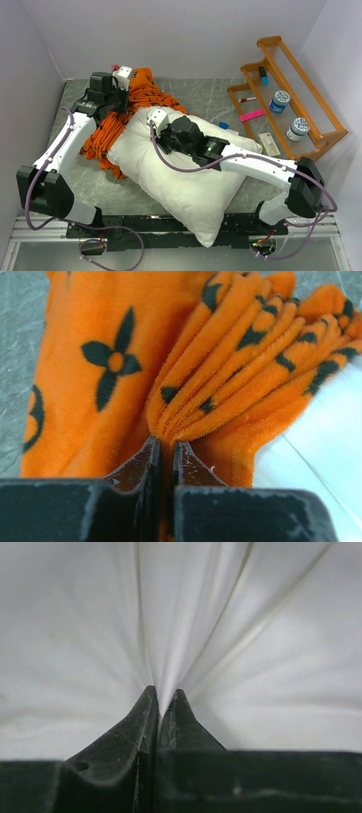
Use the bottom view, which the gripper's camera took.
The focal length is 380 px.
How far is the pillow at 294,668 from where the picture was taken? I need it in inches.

~6.1 in

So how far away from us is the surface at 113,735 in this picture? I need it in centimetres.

~9.5 cm

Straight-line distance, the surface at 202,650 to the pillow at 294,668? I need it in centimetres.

~3.8 cm

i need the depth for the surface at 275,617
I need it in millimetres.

~163 mm

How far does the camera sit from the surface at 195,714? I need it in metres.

~0.152 m

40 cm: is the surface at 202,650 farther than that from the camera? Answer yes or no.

no

